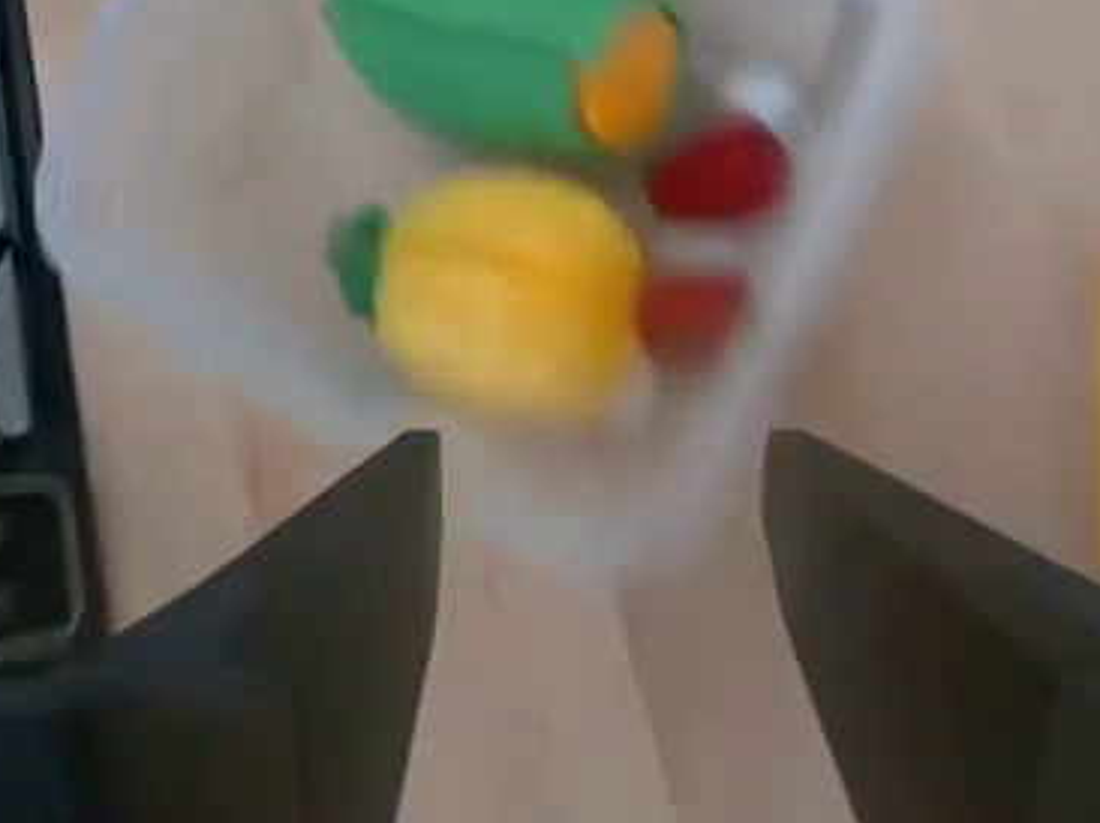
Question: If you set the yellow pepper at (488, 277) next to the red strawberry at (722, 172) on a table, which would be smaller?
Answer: red strawberry

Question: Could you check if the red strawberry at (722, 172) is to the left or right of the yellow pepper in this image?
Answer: right

